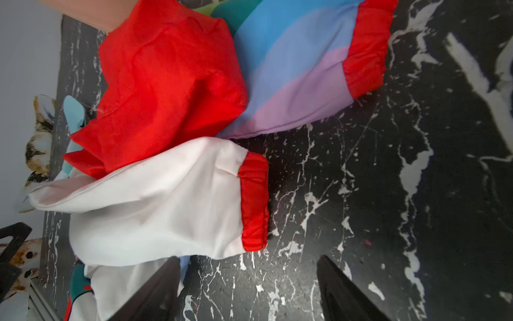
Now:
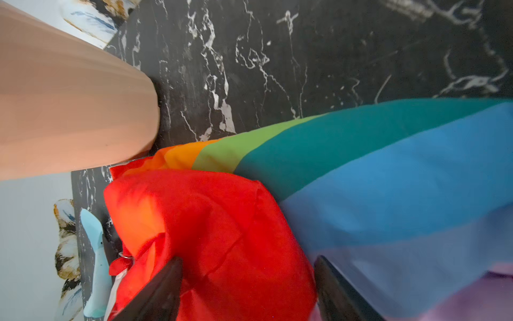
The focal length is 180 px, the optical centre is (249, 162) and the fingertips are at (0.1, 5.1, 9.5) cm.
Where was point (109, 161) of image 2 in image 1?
[107, 26]
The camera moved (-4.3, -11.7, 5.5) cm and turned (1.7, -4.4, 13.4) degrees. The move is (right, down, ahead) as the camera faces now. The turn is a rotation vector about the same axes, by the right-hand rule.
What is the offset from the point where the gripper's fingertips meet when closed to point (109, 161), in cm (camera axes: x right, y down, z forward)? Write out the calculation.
Match in image 1: (107, 26)
Lens distortion: small, but non-square pixels can throw off triangulation
Depth by eye ≈ 20.2 cm
Right of the camera = (x - centre x) * depth / focal length = (109 - 249) * 20.2 / 180 = -15.7 cm
Down from the camera = (y - centre y) * depth / focal length = (161 - 162) * 20.2 / 180 = -0.1 cm
Offset = (right, down, depth) - fingertips = (-15.7, -0.1, 20.2) - (0.1, 5.1, 9.5) = (-15.8, -5.2, 10.7) cm
Is that point where the fingertips would close? no
